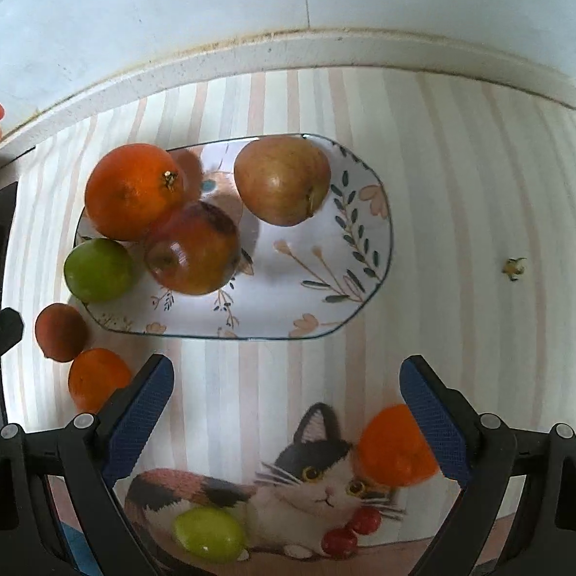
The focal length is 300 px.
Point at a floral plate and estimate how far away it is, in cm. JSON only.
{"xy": [350, 256], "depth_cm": 21.7}
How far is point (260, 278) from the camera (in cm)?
22.8
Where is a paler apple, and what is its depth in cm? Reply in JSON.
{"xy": [282, 178], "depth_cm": 17.8}
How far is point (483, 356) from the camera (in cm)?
20.1
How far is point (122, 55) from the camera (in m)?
0.226
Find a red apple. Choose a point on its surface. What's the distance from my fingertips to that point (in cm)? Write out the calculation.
Where the fingertips would meet: at (287, 357), depth ≈ 12.9 cm
Red apple: at (193, 248), depth ≈ 18.0 cm
Forward = object depth - fingertip depth = 18.0 - 12.9 = 5.1 cm
Right of the fingertips ≈ -5.8 cm
Down from the fingertips ≈ -5.3 cm
Total distance = √(forward² + right² + down²) = √(5.1² + (-5.8)² + (-5.3)²) = 9.4 cm
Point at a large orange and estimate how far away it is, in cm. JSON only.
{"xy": [132, 190], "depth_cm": 18.1}
